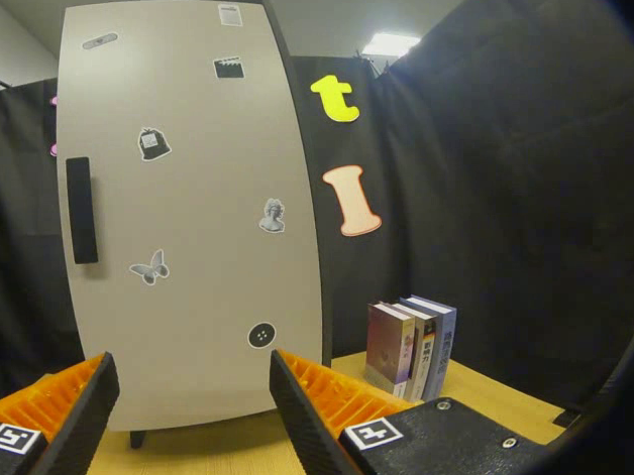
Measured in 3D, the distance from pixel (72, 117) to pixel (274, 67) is 31.6 centimeters.
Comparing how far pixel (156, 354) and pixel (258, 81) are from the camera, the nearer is pixel (156, 354).
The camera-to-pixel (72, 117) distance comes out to 30.1 centimeters.
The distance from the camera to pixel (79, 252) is 30.0 centimeters.
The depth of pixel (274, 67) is 45.3 centimeters.
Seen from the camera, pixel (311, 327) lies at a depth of 46.1 centimeters.
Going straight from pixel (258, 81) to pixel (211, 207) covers 23.5 centimeters.
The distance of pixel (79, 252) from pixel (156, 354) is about 17.2 centimeters.
